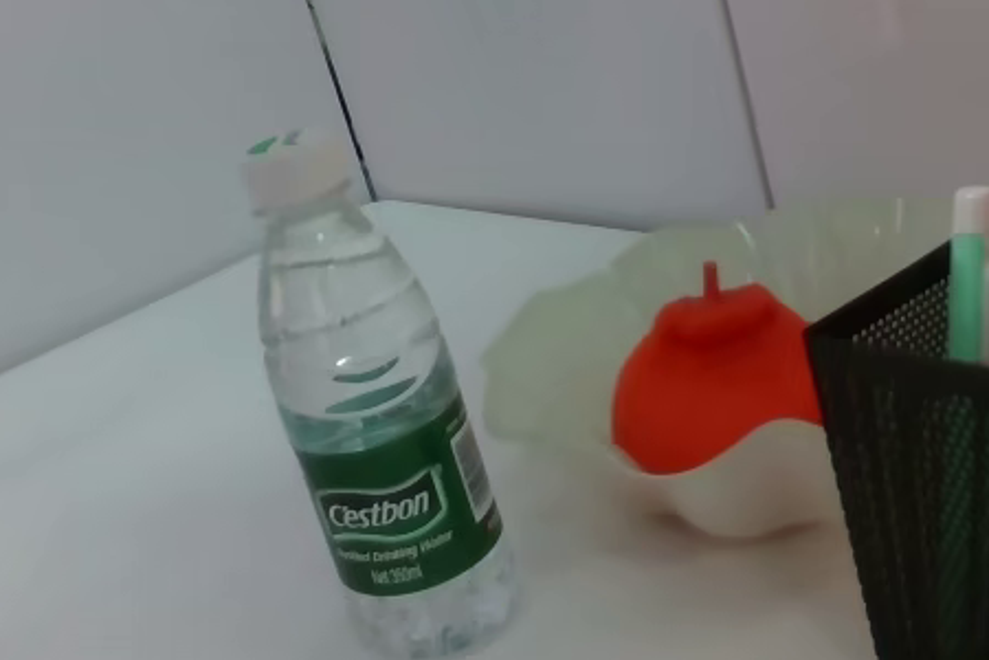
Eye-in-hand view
At the same distance, could all of the bottle at <363, 377> be captured in a frame sized to just contain the cap at <304, 166>?
No.
To hide the cap at <304, 166>, which half of the photo should you cover, the left or right?
Left.
Which one would be too big for the other's tight-fitting case, the bottle at <363, 377> or the cap at <304, 166>?
The bottle.
